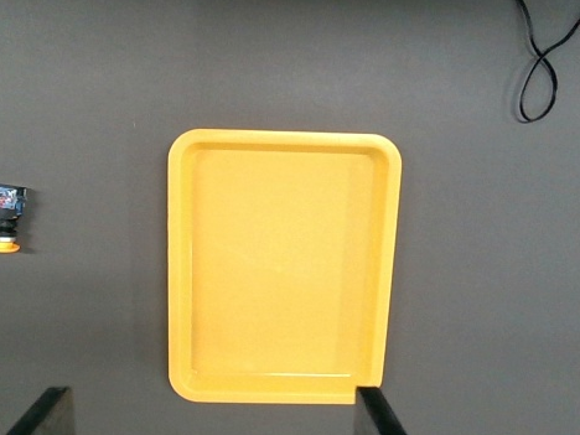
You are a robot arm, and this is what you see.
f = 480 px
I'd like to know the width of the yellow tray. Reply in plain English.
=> Close to 26.8 centimeters.
